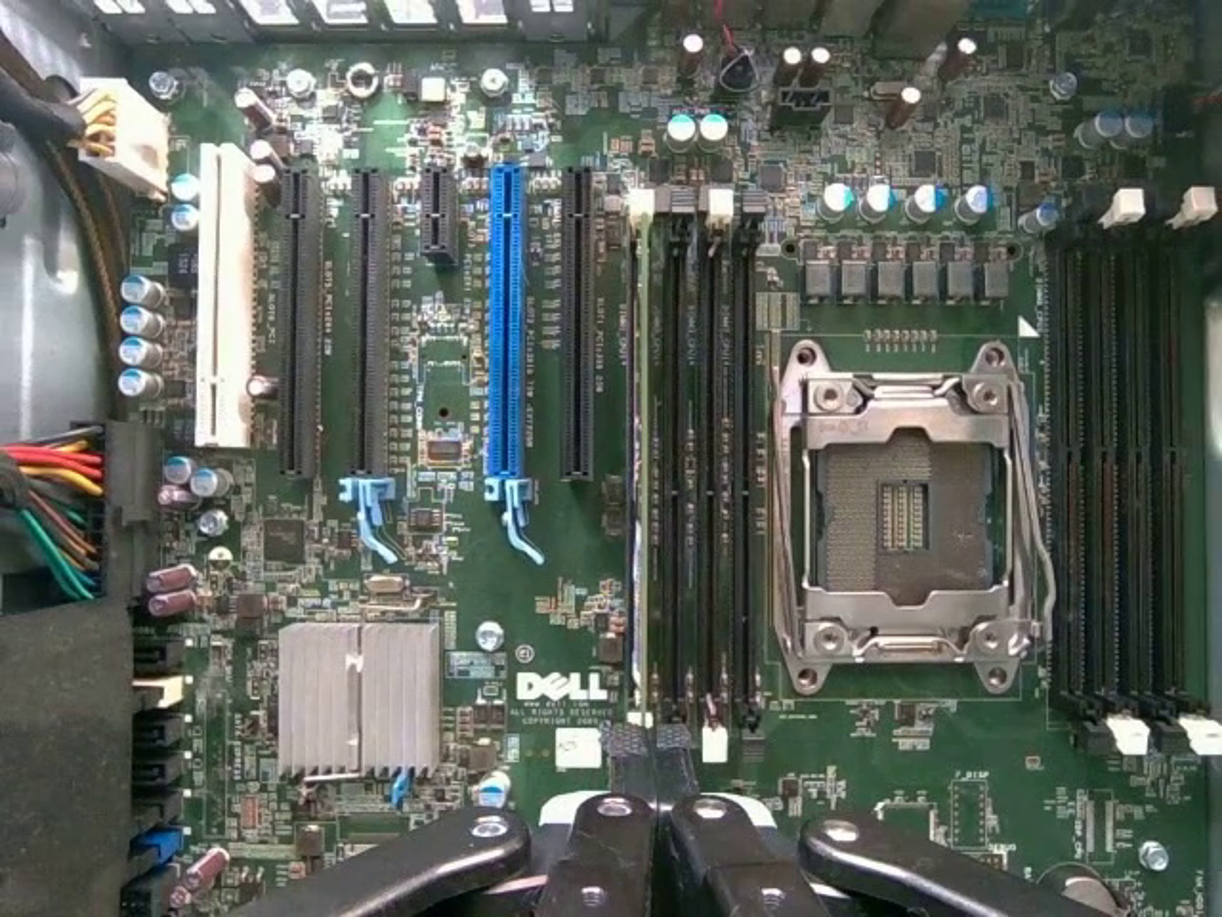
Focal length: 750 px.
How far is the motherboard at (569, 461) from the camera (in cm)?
22.2
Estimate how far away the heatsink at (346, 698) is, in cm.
21.0
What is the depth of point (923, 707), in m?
0.222
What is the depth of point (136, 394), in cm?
21.7
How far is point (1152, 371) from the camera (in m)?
0.224
